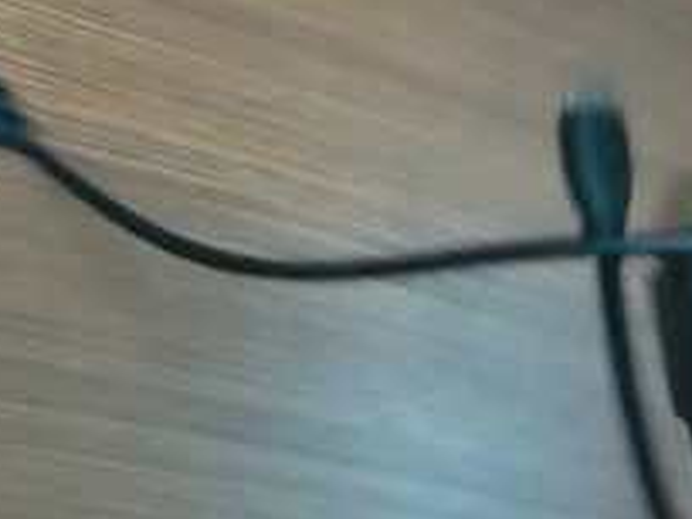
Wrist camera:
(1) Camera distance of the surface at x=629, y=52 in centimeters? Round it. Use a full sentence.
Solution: The camera sees the surface at x=629, y=52 at a depth of 44 cm.
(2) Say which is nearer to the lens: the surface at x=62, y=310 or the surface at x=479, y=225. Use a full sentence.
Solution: Of the surface at x=62, y=310 and the surface at x=479, y=225, the shallower in depth is the surface at x=62, y=310.
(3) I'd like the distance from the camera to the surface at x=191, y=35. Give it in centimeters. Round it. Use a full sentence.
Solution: Measured from the camera, the surface at x=191, y=35 is 35 cm away.
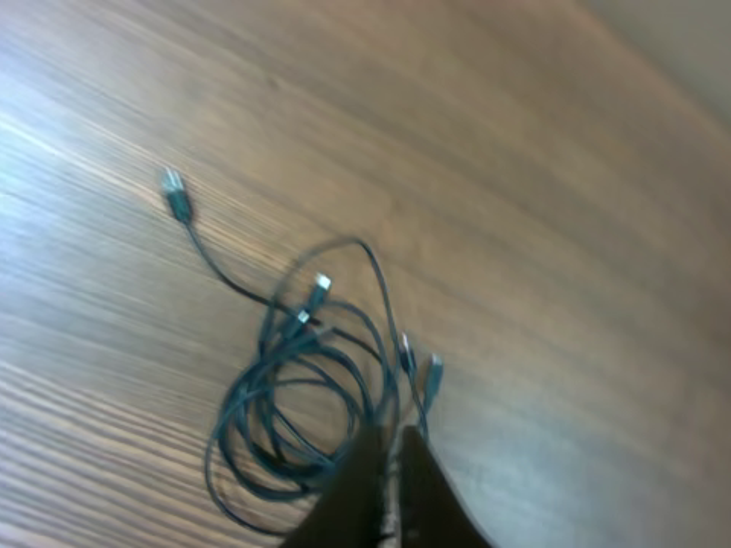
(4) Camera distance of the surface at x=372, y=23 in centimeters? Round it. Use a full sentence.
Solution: The camera sees the surface at x=372, y=23 at a depth of 41 cm.
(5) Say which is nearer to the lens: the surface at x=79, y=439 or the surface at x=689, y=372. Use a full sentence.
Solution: Of the surface at x=79, y=439 and the surface at x=689, y=372, the shallower in depth is the surface at x=79, y=439.
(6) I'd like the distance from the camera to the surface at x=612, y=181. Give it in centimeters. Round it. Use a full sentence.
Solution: Measured from the camera, the surface at x=612, y=181 is 48 cm away.
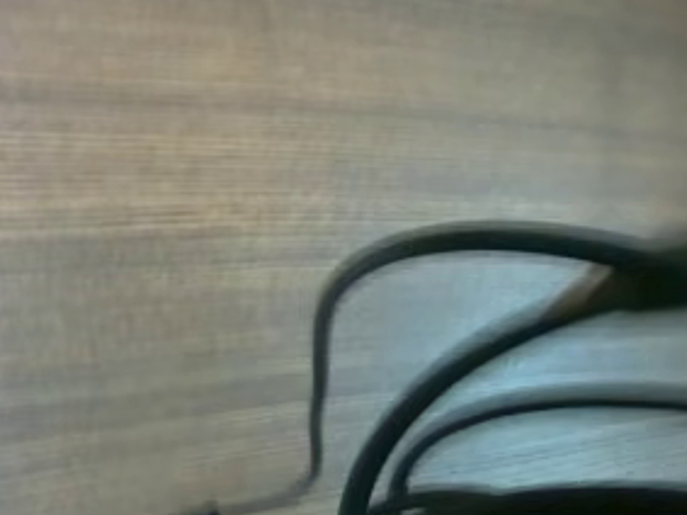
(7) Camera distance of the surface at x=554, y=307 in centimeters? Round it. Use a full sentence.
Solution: The camera sees the surface at x=554, y=307 at a depth of 42 cm.
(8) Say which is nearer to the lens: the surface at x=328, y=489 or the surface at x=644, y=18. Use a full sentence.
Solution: Of the surface at x=328, y=489 and the surface at x=644, y=18, the shallower in depth is the surface at x=328, y=489.
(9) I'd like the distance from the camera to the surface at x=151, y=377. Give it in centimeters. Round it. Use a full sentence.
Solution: Measured from the camera, the surface at x=151, y=377 is 33 cm away.
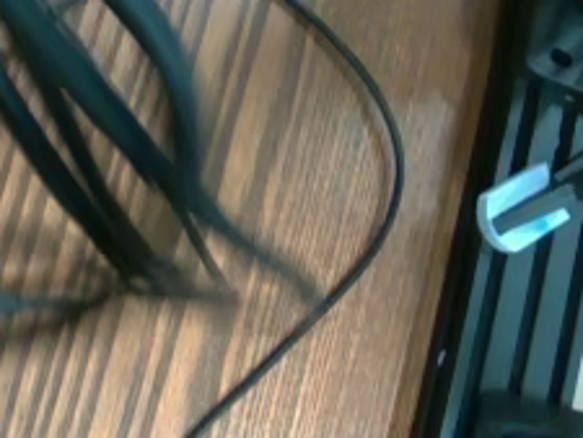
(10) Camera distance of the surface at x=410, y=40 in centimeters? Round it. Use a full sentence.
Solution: The camera sees the surface at x=410, y=40 at a depth of 36 cm.
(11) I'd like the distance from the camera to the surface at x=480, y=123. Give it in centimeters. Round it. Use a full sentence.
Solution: Measured from the camera, the surface at x=480, y=123 is 37 cm away.
